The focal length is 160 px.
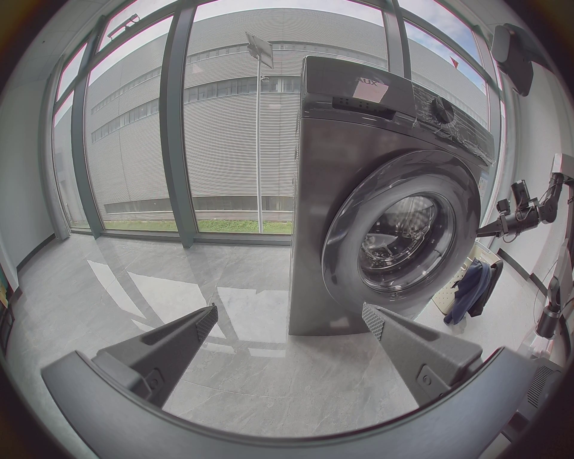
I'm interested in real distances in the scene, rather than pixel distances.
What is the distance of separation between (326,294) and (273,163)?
84.0 centimetres

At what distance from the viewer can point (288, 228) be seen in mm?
1181

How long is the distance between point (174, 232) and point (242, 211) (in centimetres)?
67.1

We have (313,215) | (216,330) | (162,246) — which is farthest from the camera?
(162,246)

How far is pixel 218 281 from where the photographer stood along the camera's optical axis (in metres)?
0.815

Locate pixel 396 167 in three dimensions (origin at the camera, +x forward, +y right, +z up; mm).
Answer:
(223, 190, 107)

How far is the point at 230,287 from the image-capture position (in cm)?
78.6

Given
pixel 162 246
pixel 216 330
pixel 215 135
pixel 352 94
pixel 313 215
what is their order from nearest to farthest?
pixel 352 94
pixel 313 215
pixel 216 330
pixel 215 135
pixel 162 246

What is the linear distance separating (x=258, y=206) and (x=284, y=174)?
290 mm

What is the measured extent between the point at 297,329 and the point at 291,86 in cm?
123.7

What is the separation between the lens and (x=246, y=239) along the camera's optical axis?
114.9 cm

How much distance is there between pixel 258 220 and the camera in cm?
115.5

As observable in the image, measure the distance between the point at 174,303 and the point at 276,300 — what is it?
536 millimetres

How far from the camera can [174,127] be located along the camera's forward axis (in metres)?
0.757

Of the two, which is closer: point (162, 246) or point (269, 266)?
point (269, 266)

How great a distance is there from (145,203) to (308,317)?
4.981 feet

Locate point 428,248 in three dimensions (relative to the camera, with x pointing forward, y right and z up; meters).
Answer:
(0.379, 0.444, -0.061)

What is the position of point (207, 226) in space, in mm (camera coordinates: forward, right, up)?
(1179, -633, 25)

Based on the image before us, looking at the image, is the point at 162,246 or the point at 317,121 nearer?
the point at 317,121

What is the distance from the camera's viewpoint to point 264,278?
0.856 metres

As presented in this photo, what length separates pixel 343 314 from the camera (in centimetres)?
46.4

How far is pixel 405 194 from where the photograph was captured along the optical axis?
0.260 m
